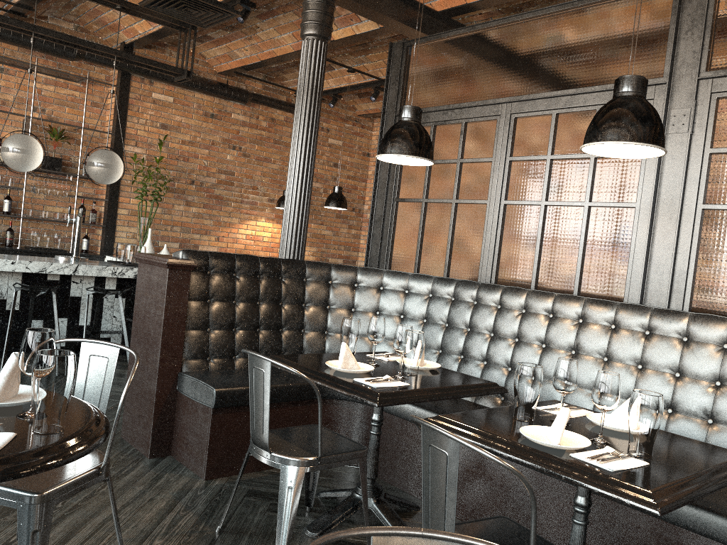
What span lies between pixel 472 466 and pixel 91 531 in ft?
5.89

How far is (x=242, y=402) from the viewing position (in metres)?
3.44

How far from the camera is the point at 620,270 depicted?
3.73 metres

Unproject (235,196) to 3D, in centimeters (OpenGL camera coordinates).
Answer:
(-181, 108, -891)

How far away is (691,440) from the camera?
235 cm

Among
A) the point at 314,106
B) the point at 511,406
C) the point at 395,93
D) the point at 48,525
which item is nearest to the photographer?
the point at 48,525

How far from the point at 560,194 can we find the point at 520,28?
1.24 meters

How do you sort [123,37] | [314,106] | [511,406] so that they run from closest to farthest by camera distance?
1. [511,406]
2. [314,106]
3. [123,37]

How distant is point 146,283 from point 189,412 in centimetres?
82

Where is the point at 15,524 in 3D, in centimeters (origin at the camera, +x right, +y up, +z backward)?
(-148, -107, -267)

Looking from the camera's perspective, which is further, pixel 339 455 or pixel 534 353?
pixel 534 353

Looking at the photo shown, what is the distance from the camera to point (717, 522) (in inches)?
91.4

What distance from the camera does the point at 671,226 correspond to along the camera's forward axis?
3523mm

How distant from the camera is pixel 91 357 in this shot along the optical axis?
2.47 meters

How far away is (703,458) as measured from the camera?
6.93ft

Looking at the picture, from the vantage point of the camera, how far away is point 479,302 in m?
3.92

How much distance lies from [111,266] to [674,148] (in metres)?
4.84

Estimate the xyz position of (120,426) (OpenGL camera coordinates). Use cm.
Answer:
(-158, -101, -410)

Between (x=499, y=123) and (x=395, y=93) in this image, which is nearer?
(x=499, y=123)

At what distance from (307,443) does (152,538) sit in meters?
0.76

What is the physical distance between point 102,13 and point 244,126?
233 centimetres

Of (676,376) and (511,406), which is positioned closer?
(511,406)

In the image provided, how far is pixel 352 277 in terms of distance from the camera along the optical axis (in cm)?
438
